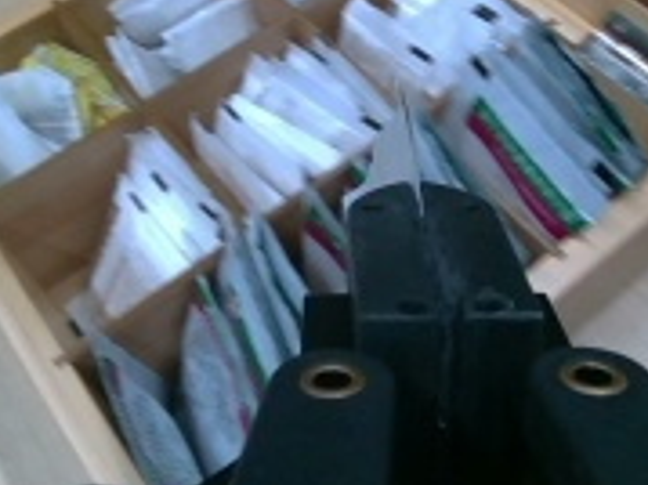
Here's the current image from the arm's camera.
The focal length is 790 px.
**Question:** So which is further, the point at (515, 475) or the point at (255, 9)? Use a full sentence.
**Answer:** Between the point at (515, 475) and the point at (255, 9), the one lying at greater depth is the point at (255, 9).

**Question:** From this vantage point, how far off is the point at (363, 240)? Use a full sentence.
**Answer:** From the look of it, the point at (363, 240) is 10.1cm from the camera.

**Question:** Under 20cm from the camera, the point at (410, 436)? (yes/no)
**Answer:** Yes

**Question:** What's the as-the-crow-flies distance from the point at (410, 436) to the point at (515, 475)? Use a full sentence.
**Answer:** Measured point to point, the point at (410, 436) and the point at (515, 475) are 1.2cm apart.

